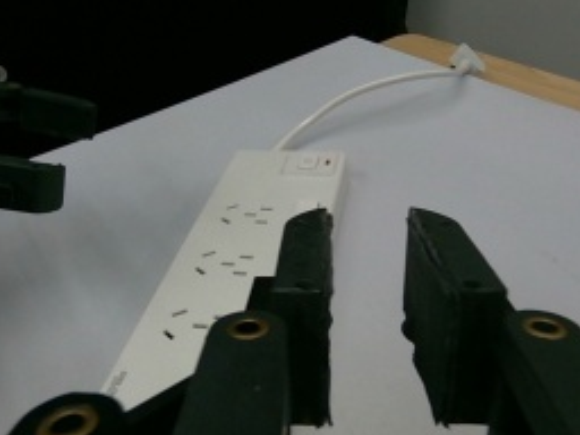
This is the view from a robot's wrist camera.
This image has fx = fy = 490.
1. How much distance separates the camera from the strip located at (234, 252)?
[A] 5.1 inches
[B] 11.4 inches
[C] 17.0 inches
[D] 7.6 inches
B
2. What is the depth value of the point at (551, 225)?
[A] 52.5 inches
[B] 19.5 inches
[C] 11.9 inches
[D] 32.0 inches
C
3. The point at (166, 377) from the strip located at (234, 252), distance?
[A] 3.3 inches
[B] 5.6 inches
A
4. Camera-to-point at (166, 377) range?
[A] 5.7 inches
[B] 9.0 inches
B
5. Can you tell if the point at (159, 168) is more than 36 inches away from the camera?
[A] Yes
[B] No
B
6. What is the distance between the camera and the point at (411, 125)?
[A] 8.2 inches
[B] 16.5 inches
B
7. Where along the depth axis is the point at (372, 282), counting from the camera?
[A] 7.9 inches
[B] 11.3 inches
B
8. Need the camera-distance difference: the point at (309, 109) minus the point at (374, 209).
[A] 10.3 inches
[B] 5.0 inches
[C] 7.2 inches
B
